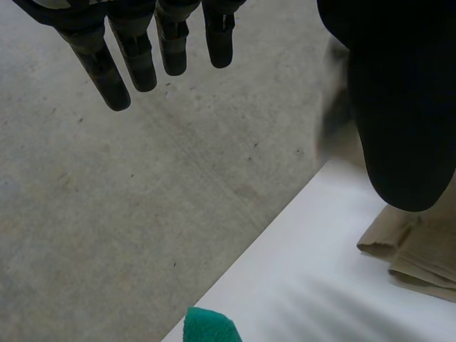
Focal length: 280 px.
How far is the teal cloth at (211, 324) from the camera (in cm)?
28.5
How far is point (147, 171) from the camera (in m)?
0.66
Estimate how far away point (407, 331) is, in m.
0.23
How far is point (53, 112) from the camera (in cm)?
62.3
